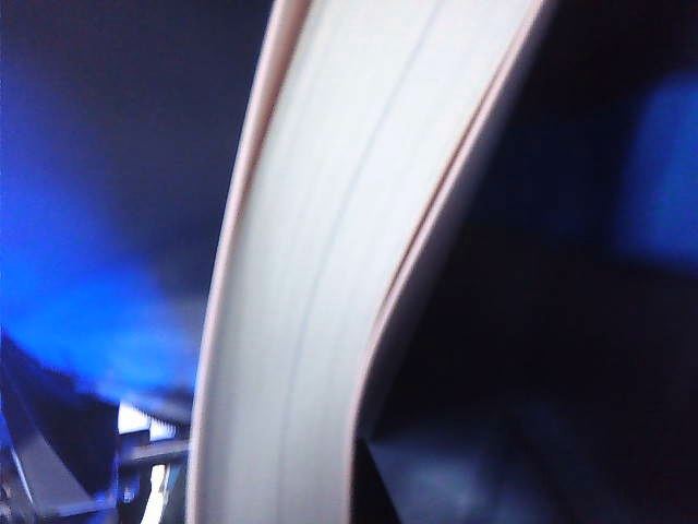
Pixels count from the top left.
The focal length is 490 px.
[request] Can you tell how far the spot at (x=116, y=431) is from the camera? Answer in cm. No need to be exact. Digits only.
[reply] 24
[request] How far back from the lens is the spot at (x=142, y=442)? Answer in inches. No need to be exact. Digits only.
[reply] 10
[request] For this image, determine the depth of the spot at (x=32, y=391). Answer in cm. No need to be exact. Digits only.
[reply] 20
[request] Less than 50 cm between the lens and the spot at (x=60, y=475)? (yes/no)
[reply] yes
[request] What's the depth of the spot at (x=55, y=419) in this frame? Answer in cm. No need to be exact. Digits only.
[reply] 21
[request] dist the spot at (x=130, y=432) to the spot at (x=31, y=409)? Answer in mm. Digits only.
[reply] 59
